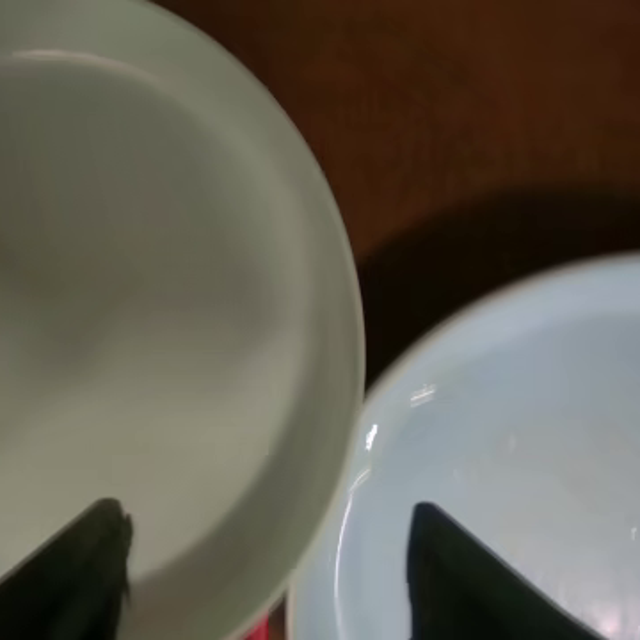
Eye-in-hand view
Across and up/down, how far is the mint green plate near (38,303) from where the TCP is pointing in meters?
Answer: That's 0.066 m left and 0.005 m up.
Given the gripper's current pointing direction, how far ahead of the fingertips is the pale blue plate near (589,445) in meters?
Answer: 0.068 m ahead.
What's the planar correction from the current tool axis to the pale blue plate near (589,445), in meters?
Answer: You'd move 0.096 m right and 0.034 m down.
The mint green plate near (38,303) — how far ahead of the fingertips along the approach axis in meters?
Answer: Roughly 0.083 m.
